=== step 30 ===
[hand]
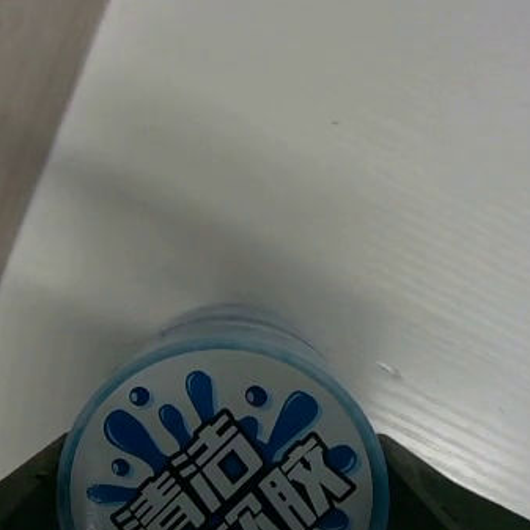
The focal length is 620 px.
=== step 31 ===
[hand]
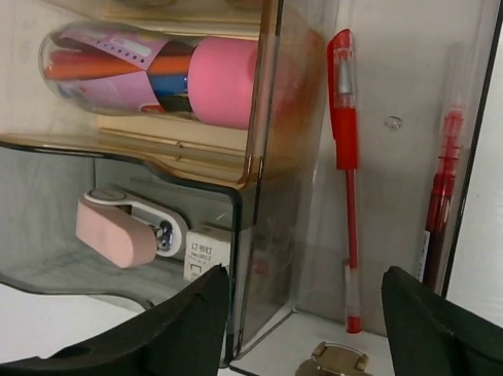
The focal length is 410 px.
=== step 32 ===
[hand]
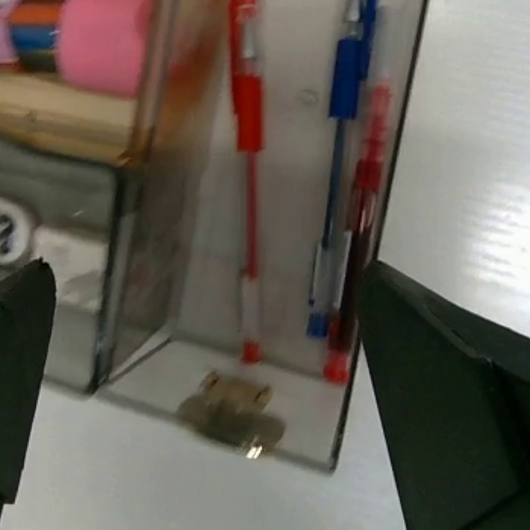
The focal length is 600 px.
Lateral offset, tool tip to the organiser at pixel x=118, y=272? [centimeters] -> Left by 3 centimeters.
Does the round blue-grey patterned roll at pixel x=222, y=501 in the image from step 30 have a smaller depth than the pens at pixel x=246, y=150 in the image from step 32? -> Yes.
